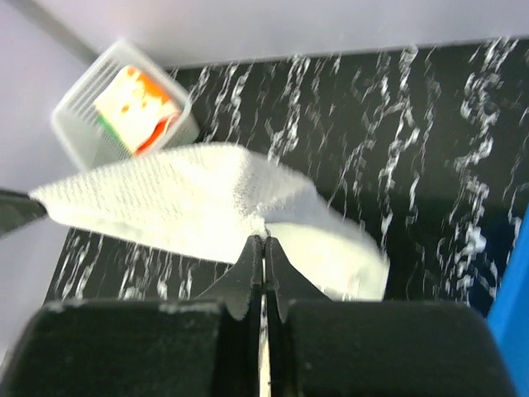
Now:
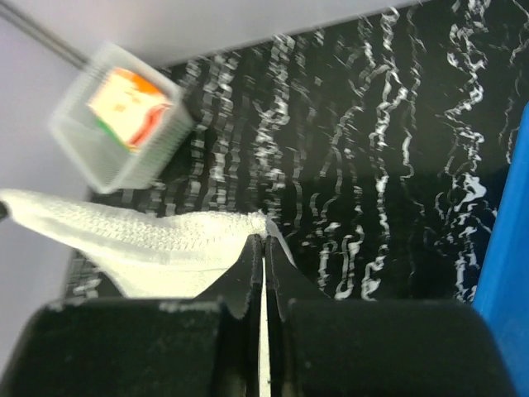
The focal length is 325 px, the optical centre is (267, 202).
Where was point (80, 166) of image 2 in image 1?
[81, 165]
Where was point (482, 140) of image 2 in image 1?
[487, 192]
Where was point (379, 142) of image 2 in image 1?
[389, 180]
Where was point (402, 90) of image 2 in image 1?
[416, 131]
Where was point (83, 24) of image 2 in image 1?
[96, 17]
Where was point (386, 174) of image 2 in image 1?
[391, 213]
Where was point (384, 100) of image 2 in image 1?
[397, 139]
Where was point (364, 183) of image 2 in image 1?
[369, 218]
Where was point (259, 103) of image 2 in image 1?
[269, 122]
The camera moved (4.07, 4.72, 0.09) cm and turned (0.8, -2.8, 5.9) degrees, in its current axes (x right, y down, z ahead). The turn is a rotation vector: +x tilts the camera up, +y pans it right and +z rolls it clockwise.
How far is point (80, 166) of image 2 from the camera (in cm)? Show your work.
In image 1: (81, 165)
Lens distortion: small
With the camera's turn undone = (81, 165) rotated by (-0.8, 2.8, -5.9) degrees = (99, 188)
Shift in y = 188 - 166 = 22 px
Pixels from centre = 188 - 202 = -14 px
Depth = (focal length × move down - pixels from centre × move ahead) / shift = (325 × 4.72 - (-14) × 0.09) / 22 = (1534 - (-1.26)) / 22 = 1535.26 / 22 = 69.8 cm
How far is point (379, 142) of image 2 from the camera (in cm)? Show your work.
In image 1: (389, 180)
Lens distortion: small
With the camera's turn undone = (389, 180) rotated by (-0.8, 2.8, -5.9) degrees = (405, 171)
Shift in y = 171 - 142 = 29 px
Pixels from centre = 171 - 202 = -31 px
Depth = (focal length × move down - pixels from centre × move ahead) / shift = (325 × 4.72 - (-31) × 0.09) / 29 = (1534 - (-2.79)) / 29 = 1536.79 / 29 = 53.0 cm
